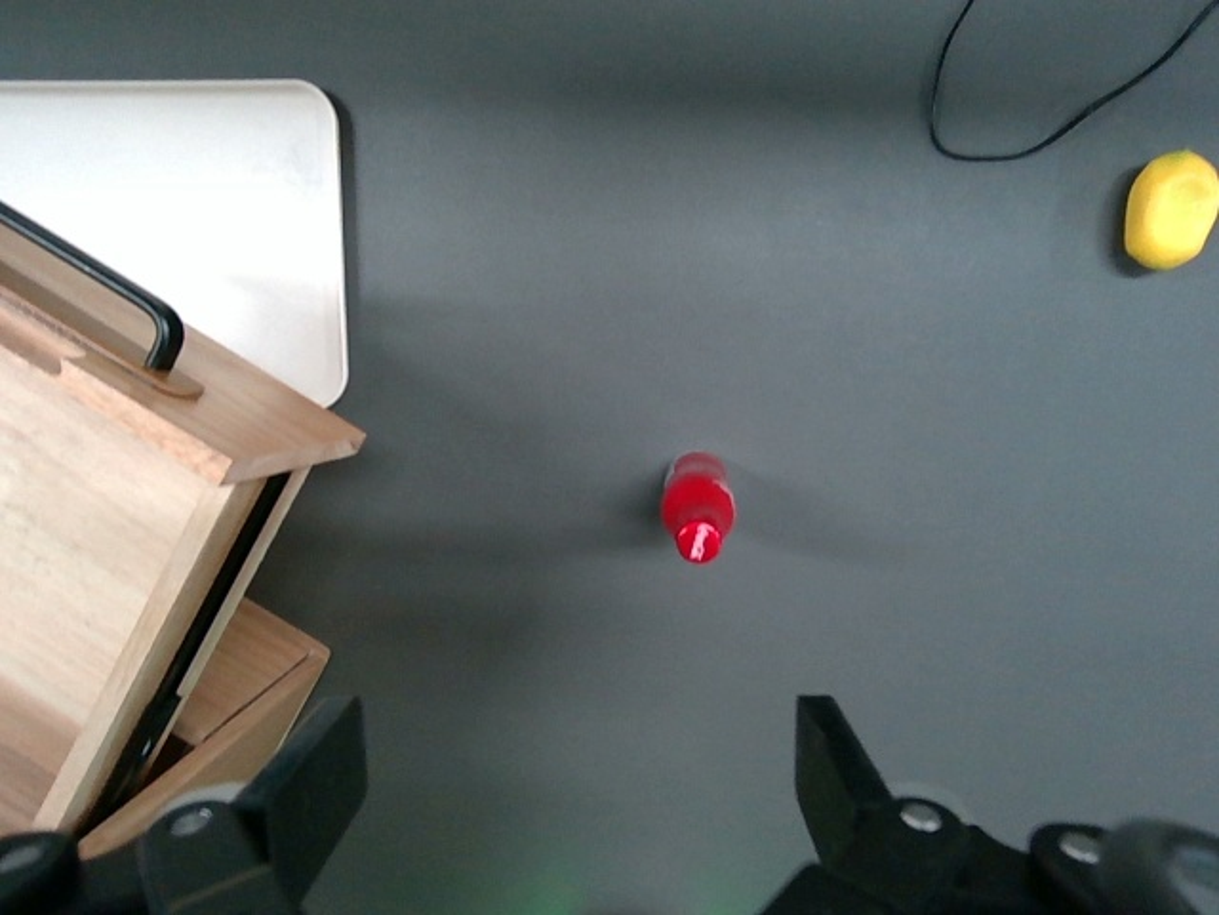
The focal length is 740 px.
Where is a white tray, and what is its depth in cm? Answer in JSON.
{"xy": [197, 185], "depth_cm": 61.6}
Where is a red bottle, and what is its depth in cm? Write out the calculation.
Pixel: (696, 504)
Edge pixels: (661, 508), (734, 508)
Span in the image = 734 − 661 = 73 px
True span ≈ 4.8 cm
Distance from the camera = focal length × true span ÷ span in the image = 740 × 4.8 ÷ 73 = 48.7 cm
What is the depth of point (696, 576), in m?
0.64
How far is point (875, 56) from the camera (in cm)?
55.5
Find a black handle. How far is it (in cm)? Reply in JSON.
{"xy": [162, 353], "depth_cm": 36.9}
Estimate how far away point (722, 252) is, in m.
0.59
